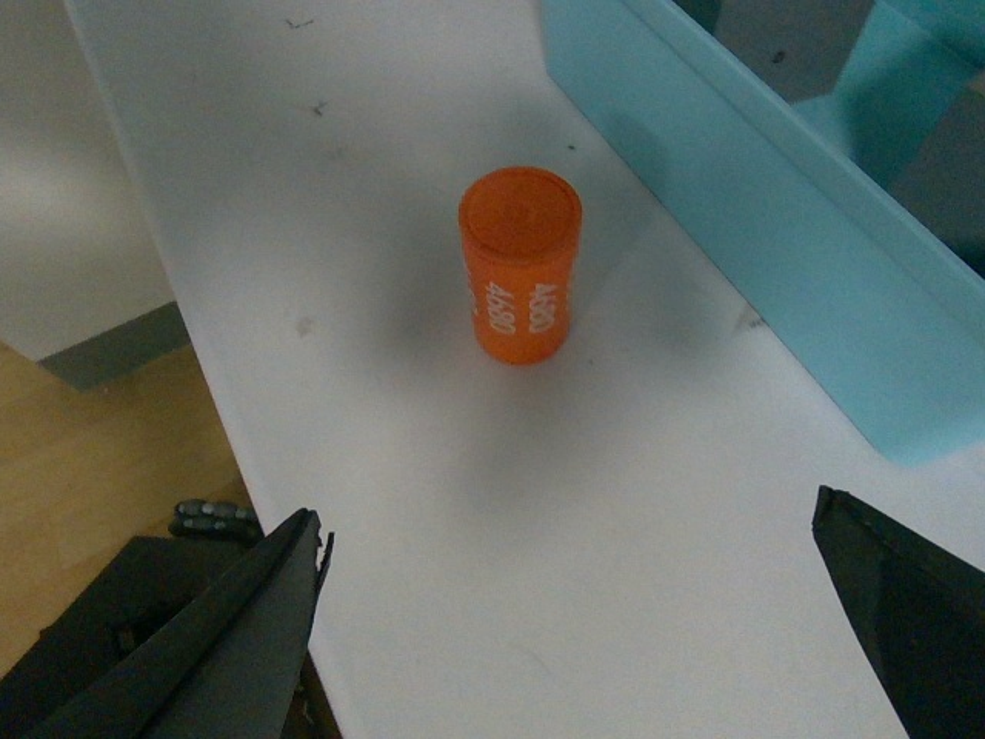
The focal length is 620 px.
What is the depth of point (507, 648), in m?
0.232
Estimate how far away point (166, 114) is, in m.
0.368
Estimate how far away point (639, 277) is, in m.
0.307
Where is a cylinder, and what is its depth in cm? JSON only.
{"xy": [522, 265], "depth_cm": 21.5}
